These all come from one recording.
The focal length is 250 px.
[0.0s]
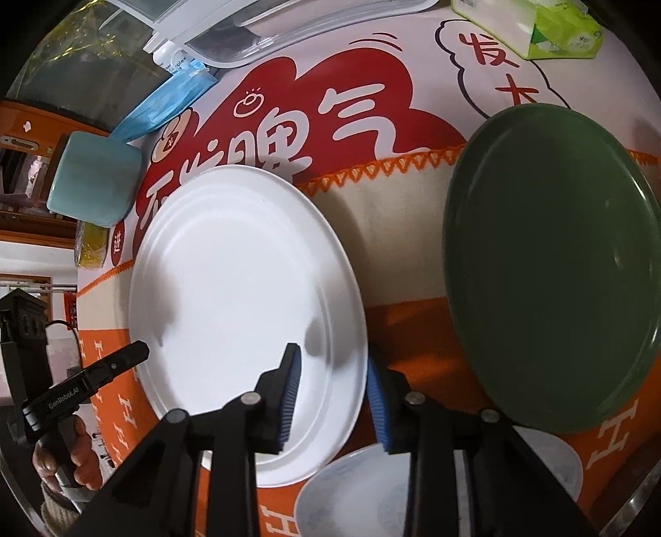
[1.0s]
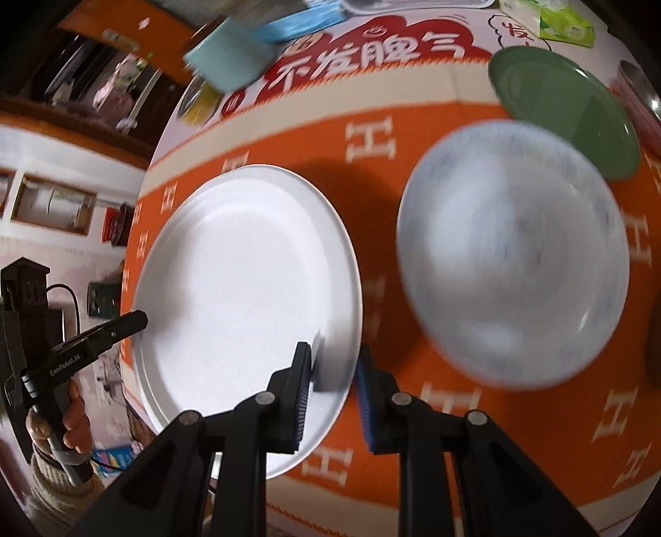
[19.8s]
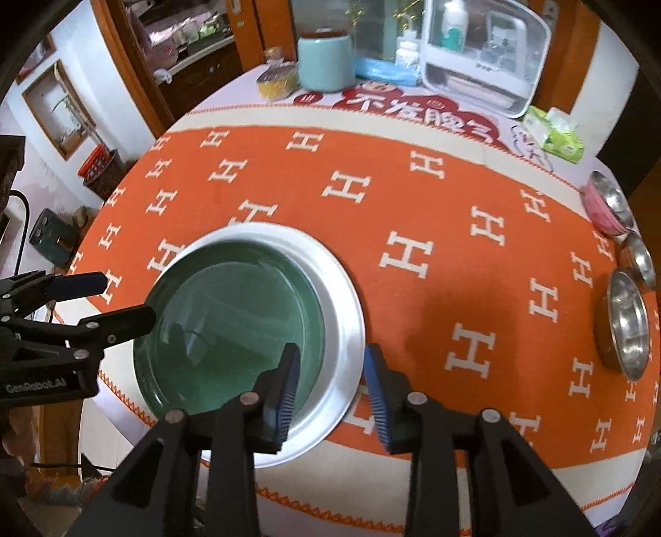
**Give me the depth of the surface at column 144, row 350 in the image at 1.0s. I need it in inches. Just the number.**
7.4

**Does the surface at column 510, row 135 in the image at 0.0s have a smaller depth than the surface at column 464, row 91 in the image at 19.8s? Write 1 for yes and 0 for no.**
1

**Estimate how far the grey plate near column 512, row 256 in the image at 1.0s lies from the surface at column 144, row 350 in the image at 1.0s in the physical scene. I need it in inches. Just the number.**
12.5

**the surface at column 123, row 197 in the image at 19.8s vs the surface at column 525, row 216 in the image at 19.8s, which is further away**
surface at column 123, row 197 in the image at 19.8s

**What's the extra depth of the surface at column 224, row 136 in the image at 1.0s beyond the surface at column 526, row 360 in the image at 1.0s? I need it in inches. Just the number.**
7.1

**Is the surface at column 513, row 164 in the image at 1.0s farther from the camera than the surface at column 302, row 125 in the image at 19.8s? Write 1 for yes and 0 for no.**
0

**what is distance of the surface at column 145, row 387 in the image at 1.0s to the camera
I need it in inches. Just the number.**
6.7

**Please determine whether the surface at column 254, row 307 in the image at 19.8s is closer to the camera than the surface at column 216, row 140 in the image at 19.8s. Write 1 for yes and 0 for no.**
1

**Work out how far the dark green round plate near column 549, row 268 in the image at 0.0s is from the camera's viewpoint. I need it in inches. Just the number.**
3.6

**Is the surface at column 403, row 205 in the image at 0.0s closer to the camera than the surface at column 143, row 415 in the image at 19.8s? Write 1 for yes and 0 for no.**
1

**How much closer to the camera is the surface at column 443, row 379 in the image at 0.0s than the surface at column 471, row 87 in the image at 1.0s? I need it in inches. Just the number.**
1.8

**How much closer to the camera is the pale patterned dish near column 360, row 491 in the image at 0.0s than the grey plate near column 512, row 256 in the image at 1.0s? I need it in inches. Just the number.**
1.0

